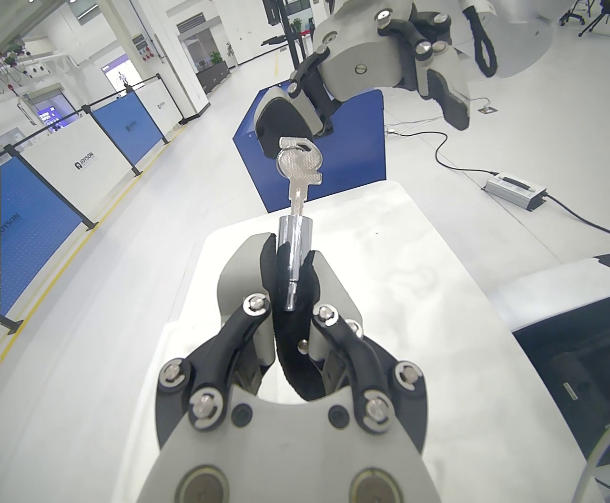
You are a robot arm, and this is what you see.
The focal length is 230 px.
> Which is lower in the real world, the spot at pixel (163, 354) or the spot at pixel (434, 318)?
the spot at pixel (434, 318)
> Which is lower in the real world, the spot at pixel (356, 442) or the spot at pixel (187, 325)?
the spot at pixel (187, 325)
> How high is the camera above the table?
roughly 37.5 centimetres
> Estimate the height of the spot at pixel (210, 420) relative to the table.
roughly 31.5 centimetres
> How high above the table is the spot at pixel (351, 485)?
roughly 30.6 centimetres
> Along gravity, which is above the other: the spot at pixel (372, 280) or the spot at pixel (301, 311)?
the spot at pixel (301, 311)
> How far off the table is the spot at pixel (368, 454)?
roughly 30.3 centimetres
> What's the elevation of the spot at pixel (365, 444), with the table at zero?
roughly 30.3 centimetres
